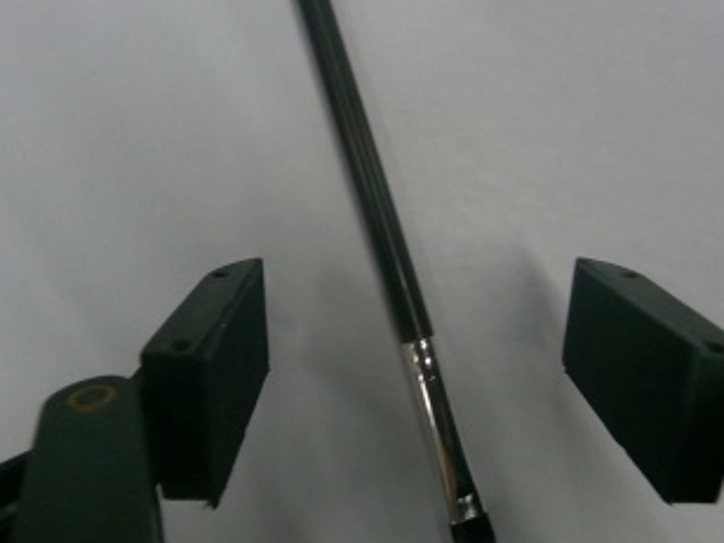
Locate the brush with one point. (391, 243)
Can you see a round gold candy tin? no
